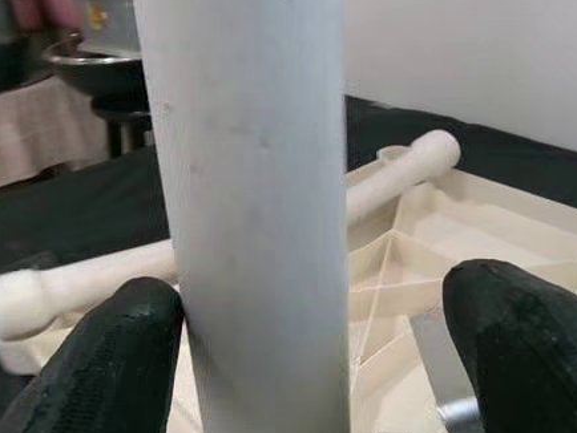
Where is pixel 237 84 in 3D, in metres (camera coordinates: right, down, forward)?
(-0.007, -0.019, 0.077)

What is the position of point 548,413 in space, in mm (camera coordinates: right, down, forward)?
(32, 24, 66)

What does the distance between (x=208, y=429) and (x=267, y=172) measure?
54mm

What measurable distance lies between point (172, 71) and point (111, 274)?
35.8 centimetres

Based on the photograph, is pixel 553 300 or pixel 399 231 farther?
pixel 399 231

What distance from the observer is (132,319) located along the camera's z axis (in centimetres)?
7.8

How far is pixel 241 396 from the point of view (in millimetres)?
93

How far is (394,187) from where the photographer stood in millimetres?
559

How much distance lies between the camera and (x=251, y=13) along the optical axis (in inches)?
2.91

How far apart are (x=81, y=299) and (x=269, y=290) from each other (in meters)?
0.35

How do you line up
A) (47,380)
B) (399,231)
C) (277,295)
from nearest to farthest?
(47,380) → (277,295) → (399,231)

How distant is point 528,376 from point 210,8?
0.07m

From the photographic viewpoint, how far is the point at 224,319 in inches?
3.51

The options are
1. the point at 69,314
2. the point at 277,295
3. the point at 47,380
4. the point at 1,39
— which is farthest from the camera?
the point at 1,39

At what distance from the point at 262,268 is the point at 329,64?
0.109 ft

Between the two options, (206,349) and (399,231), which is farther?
(399,231)

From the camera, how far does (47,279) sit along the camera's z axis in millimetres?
395

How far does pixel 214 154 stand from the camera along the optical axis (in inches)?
3.16

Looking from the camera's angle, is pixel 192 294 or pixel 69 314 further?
pixel 69 314

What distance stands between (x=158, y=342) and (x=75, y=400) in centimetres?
1.9

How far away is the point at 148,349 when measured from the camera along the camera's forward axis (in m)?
0.08

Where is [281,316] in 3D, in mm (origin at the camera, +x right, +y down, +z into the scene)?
(-1, 17, 88)

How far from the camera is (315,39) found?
0.259 ft
